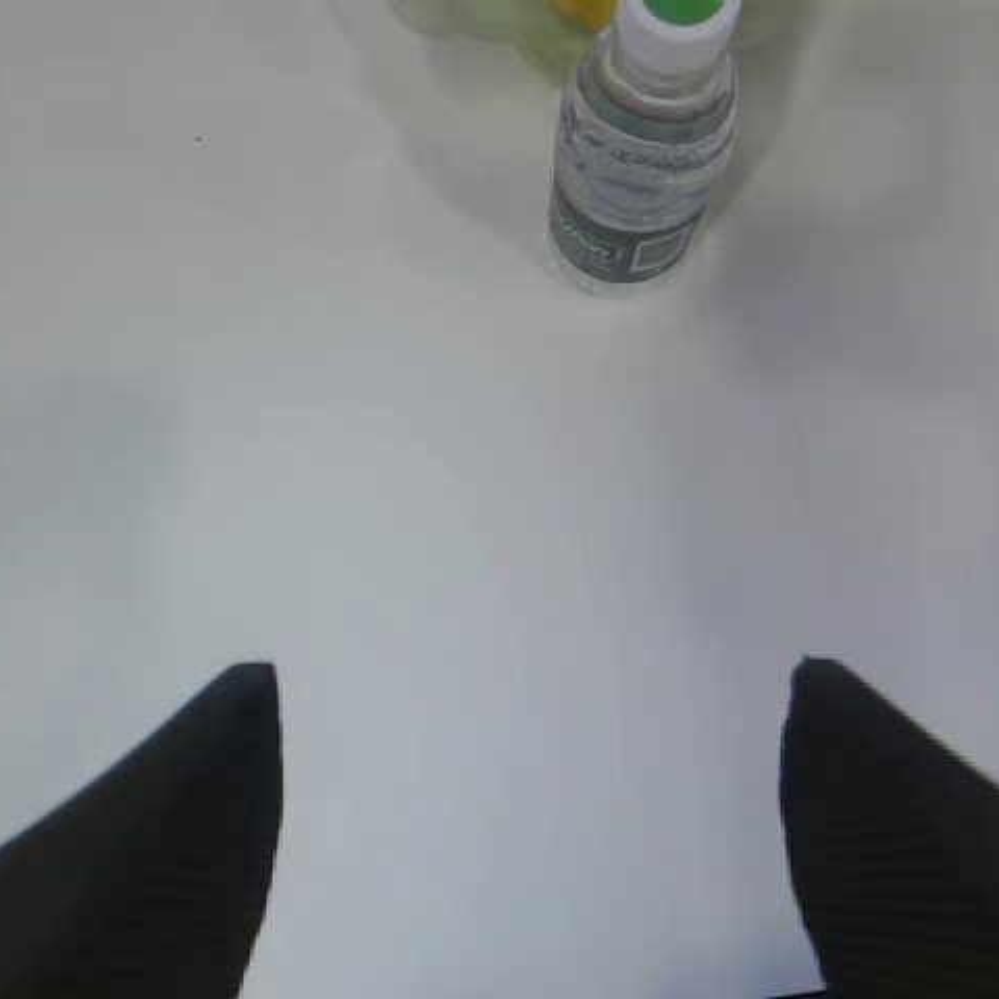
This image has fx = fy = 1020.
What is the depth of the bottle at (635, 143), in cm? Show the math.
Real size ≈ 5.9 cm
Endpoints: (555, 137), (730, 152)
Size in the image = sqrt((730 - 555)^2 + (152 - 137)^2) = 176 px
Distance from the camera = focal length * real size / size in the image = 1020 * 5.9 / 176 = 34.2 cm
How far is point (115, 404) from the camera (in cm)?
43.9
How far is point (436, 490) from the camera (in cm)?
43.1
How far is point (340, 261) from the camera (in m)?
0.449
